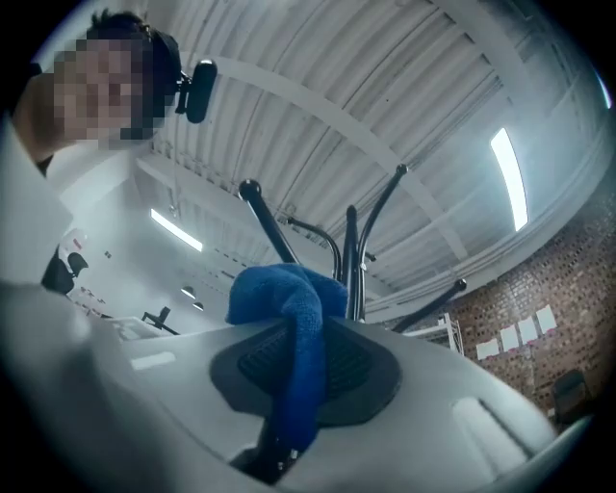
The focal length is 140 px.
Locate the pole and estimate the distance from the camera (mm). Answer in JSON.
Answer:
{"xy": [351, 259], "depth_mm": 249}

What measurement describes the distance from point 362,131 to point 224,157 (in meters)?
1.64

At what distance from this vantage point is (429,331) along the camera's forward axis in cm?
140.0

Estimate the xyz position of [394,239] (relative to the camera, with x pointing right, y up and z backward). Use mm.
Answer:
(1190, 71, -1929)

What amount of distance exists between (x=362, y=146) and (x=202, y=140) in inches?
76.24

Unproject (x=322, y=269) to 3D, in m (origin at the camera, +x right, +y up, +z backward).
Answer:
(0.177, -0.383, -2.210)

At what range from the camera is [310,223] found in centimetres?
205.3

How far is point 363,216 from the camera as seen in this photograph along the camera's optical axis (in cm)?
177.8

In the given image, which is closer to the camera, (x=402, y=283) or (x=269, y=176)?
(x=269, y=176)

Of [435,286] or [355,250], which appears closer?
[355,250]

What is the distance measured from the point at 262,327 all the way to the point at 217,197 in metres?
2.26

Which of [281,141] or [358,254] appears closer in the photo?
[358,254]

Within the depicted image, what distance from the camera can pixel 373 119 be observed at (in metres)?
1.01

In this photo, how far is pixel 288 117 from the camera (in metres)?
1.14

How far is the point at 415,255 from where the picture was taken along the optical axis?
2.06 meters

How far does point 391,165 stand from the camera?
1061 mm

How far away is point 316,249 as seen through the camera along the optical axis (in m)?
2.25

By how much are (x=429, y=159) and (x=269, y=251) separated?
2750mm

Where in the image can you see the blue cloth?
(288,298)
